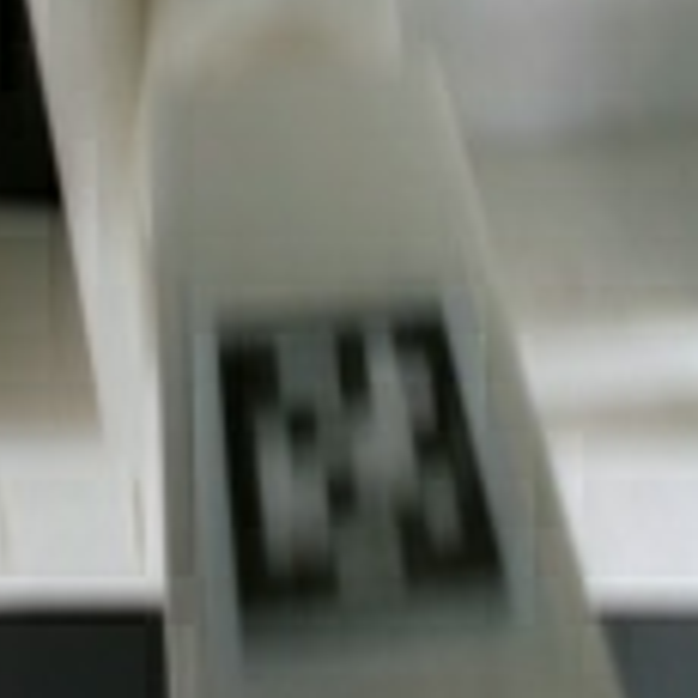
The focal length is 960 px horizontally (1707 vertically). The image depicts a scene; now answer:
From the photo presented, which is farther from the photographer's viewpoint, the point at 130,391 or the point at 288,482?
the point at 130,391

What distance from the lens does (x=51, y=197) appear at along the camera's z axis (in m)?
0.149

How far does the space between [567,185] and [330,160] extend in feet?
0.213

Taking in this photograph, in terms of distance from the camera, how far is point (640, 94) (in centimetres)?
14.7

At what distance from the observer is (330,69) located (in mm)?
101

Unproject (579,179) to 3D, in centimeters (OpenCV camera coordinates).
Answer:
(3.5, -1.5, 14.9)

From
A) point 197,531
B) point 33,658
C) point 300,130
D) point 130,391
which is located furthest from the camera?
point 33,658

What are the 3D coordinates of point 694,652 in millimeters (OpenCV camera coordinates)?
(72, 36, 207)

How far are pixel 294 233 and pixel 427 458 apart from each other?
0.019 m

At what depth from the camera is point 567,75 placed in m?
0.145

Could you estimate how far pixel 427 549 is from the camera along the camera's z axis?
0.075m

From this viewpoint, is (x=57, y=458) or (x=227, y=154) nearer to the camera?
(x=227, y=154)

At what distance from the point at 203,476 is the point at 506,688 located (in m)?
0.025

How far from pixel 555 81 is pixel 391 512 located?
8.1cm

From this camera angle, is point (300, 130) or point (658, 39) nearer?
point (300, 130)

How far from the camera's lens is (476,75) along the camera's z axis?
0.144 m

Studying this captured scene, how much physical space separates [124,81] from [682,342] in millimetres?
78

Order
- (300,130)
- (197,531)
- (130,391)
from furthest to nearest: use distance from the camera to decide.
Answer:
(130,391) → (300,130) → (197,531)

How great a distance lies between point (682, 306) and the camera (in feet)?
0.448

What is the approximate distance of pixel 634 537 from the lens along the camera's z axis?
148mm

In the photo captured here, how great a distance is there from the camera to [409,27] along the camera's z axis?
140 millimetres

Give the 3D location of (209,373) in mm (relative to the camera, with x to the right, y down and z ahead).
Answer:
(-12, 1, 80)

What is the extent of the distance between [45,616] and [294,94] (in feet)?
0.391
